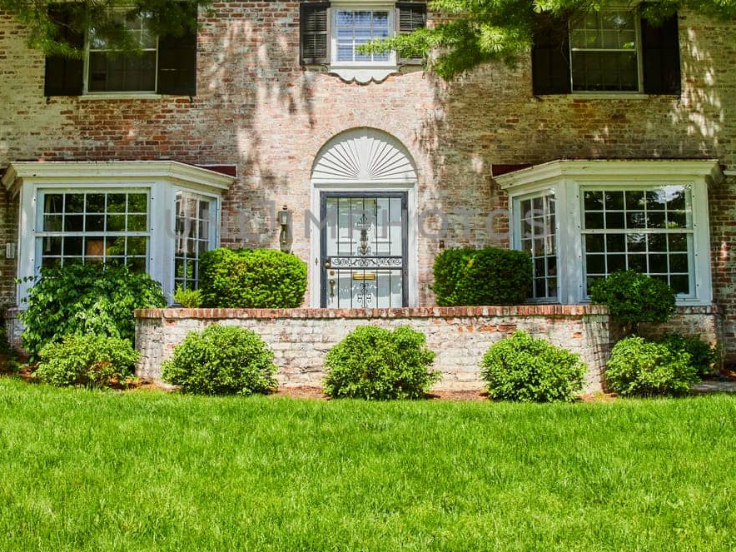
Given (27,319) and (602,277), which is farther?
(602,277)

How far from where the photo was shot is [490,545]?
4.23 metres

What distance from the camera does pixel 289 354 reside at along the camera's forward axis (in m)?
9.64

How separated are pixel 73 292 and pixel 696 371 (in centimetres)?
702

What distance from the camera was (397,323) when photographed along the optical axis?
9601mm

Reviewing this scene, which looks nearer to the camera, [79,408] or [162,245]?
[79,408]

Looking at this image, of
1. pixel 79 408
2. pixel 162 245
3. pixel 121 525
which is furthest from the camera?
pixel 162 245

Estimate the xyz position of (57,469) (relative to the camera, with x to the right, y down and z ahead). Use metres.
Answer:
(-1.92, 1.19, 5.35)

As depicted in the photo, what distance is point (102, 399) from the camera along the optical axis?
7844 mm

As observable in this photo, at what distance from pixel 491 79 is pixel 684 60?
2952mm

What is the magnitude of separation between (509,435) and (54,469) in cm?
326

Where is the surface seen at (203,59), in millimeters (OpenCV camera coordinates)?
(-2450, -3225, 12557)

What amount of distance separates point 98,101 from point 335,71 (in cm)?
355

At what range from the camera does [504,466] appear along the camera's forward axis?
5615 millimetres

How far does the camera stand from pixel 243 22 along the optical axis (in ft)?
41.4

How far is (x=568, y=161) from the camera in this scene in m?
11.4

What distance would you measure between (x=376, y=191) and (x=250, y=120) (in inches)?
84.3

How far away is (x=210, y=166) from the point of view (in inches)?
487

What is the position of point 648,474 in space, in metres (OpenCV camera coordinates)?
(1.75, 1.23, 5.47)

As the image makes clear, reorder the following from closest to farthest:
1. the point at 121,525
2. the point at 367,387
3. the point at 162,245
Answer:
the point at 121,525 < the point at 367,387 < the point at 162,245

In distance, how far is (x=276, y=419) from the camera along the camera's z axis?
7.08m

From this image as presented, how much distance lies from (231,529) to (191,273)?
801 cm

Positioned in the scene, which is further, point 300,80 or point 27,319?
point 300,80
